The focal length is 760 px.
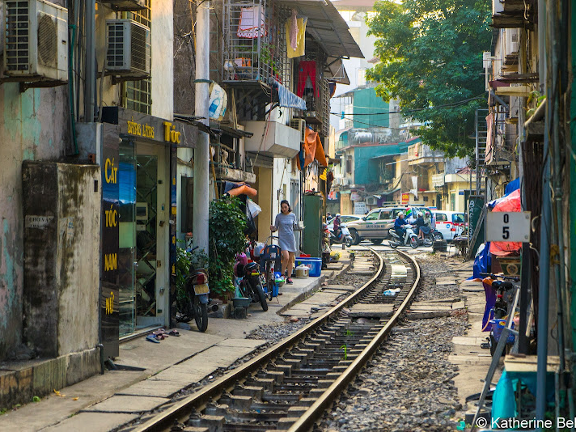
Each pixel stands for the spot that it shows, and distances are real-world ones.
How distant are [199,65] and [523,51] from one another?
621 centimetres

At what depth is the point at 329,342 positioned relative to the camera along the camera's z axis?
11.6m

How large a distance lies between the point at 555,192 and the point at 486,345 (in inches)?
228

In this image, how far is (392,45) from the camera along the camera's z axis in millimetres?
34647

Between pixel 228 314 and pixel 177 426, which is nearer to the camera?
pixel 177 426

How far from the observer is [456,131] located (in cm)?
3267

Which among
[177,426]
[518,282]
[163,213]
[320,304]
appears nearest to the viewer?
[177,426]

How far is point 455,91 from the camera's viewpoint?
3192cm

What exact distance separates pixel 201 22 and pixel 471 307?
25.1ft

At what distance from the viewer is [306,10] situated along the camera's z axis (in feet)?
70.6

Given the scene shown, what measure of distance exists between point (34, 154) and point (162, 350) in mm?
3320

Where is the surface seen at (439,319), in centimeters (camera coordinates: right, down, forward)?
(289, 196, 1444)

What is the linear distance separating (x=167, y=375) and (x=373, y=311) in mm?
7096

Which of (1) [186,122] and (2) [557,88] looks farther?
(1) [186,122]

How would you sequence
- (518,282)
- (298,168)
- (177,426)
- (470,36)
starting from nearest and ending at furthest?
(177,426) < (518,282) < (298,168) < (470,36)

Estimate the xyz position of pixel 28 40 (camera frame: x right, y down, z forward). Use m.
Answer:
(-2.50, -1.70, 7.39)

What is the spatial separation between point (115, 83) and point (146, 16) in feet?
5.23

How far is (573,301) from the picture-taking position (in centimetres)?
580

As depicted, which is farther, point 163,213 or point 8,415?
point 163,213

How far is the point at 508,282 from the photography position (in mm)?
8936

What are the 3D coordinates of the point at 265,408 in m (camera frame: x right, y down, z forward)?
(-0.22, 1.92, 7.59)

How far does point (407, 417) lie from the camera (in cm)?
727

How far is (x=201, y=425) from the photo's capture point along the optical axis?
270 inches
